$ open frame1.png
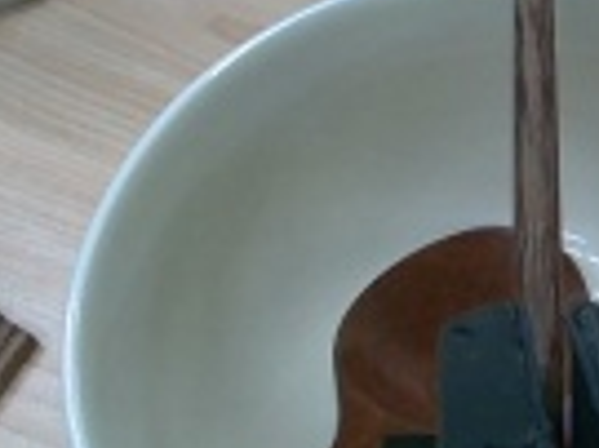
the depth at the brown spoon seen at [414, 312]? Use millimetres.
168

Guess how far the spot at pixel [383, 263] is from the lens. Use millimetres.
189

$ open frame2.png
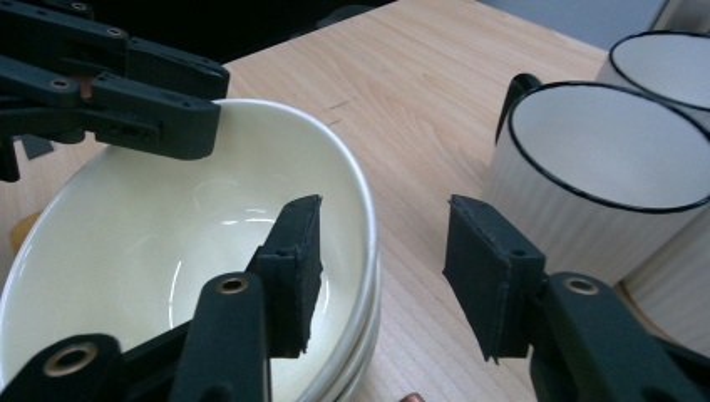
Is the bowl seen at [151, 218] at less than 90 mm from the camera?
No

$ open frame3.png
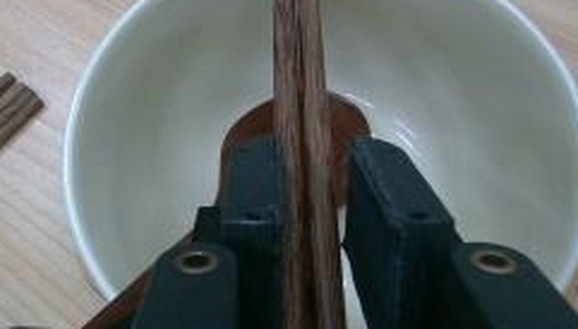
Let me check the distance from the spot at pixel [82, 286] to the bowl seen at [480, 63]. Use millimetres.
143

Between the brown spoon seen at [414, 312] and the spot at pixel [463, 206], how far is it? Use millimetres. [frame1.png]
32

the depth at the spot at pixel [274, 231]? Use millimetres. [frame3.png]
76

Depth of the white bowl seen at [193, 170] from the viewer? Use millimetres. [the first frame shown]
162

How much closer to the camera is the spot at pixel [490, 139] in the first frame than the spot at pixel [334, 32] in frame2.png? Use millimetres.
265

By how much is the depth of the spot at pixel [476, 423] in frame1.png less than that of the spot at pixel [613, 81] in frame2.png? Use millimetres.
119

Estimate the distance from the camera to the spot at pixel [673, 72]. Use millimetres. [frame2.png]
223

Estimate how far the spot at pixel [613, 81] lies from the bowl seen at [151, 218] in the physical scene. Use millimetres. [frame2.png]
248

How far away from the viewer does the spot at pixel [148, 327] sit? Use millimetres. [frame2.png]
163

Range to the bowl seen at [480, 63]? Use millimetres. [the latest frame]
146

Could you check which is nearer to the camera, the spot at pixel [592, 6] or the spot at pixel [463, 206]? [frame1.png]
spot at pixel [592, 6]

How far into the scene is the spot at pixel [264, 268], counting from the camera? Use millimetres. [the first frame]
176

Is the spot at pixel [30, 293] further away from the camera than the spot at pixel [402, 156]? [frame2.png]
No

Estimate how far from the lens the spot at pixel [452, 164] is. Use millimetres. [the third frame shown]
164

